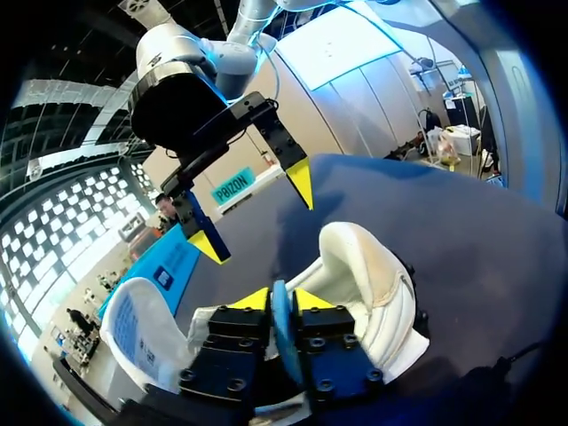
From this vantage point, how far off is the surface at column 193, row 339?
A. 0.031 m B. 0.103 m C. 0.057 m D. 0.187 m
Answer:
B
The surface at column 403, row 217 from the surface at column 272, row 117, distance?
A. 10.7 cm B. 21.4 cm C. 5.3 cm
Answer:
B
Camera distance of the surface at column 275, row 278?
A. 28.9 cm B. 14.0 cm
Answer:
A
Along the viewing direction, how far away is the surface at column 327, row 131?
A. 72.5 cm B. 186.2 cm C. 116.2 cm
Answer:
B
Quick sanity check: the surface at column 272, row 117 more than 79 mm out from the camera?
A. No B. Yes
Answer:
B
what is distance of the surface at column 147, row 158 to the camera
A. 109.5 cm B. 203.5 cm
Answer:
B
